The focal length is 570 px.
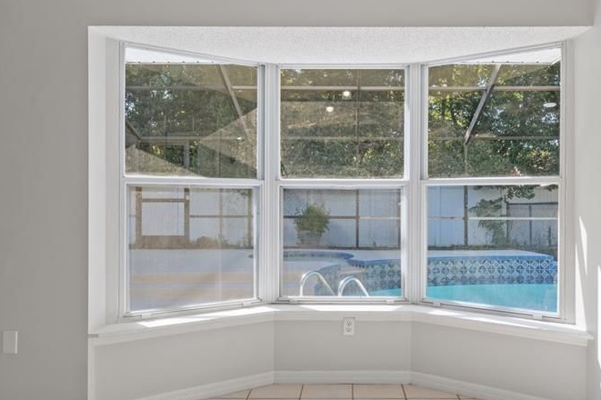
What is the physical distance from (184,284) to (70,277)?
0.67m

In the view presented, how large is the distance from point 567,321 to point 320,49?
2.15 metres

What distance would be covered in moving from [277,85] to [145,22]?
39.3 inches

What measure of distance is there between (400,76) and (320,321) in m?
1.70

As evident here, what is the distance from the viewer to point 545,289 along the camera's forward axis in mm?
3245

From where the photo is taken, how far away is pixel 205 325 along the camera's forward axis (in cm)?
344

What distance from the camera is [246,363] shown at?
362 centimetres

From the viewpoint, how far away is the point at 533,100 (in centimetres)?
326

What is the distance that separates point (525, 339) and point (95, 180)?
2555 millimetres

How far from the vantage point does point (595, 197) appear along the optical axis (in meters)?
2.83

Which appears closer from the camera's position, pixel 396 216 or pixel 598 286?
pixel 598 286

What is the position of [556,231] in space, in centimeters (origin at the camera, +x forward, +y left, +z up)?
(321, -150, -18)

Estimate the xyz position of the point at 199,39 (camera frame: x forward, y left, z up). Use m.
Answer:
(3.30, 0.57, 0.91)

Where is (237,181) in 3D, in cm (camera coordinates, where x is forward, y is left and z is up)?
(369, 40, 12)

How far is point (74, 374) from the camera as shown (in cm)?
314

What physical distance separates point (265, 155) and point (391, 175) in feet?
2.80

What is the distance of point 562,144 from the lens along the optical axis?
314 centimetres

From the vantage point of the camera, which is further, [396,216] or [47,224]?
[396,216]

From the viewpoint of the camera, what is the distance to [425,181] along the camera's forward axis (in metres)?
3.67

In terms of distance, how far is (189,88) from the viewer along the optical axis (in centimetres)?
356
